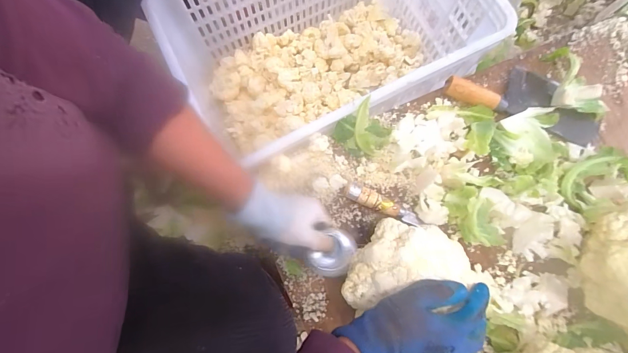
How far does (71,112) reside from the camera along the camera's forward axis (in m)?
0.217

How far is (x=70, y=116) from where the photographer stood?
0.704 ft

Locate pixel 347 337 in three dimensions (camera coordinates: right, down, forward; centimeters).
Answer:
(3.5, 16.8, 34.0)

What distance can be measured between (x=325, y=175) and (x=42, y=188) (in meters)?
0.361

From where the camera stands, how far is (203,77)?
2.553 feet

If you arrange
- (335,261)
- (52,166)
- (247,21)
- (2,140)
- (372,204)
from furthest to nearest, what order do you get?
1. (247,21)
2. (372,204)
3. (335,261)
4. (52,166)
5. (2,140)

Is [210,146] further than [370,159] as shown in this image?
No

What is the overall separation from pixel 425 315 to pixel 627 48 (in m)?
0.608

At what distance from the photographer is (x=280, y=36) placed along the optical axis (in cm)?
77.6

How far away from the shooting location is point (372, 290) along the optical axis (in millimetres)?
403

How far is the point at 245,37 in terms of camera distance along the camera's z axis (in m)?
0.748

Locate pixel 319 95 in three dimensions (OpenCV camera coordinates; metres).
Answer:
(0.013, -0.186, 0.752)

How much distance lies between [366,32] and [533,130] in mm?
456

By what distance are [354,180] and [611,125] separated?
44.6 centimetres

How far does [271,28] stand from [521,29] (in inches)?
25.82

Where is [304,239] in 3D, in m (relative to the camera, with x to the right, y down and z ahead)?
(-0.012, 0.078, 0.405)

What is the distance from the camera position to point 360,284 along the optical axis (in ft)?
1.350

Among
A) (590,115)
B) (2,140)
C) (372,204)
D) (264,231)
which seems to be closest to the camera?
(2,140)

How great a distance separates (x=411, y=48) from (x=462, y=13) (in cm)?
16.5

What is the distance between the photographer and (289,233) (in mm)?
395

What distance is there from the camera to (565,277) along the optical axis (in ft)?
1.617

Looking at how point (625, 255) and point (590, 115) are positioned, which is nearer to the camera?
point (625, 255)

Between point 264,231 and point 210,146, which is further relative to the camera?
point 264,231
